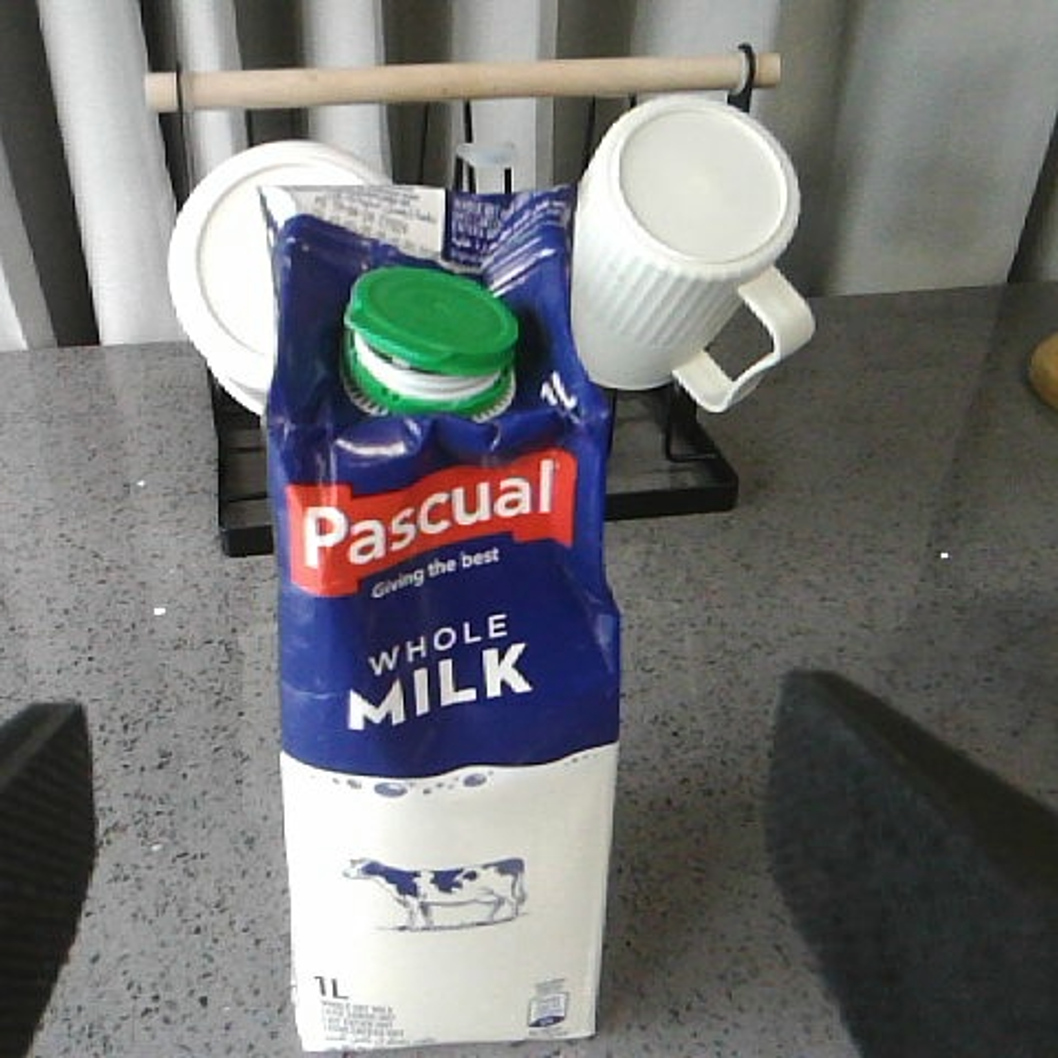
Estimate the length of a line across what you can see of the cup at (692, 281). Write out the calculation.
True size ≈ 11.7 cm
Edge pixels: (692, 98), (692, 397)
Apparent size = 397 - 98 = 299 px
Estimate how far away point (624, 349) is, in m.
0.421
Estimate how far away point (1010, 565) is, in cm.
44.4
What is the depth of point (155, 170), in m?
0.558
